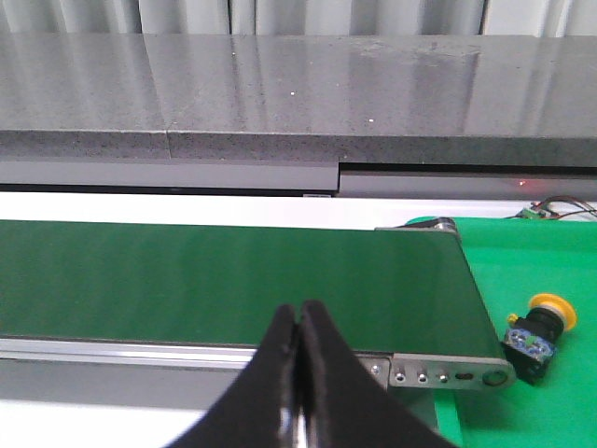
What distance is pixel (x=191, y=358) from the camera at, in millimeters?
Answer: 324 mm
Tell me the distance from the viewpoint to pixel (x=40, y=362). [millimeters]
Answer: 339 mm
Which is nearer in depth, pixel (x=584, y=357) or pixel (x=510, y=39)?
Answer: pixel (x=584, y=357)
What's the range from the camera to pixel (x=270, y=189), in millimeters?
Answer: 640 mm
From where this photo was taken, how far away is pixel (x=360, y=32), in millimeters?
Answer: 1096 mm
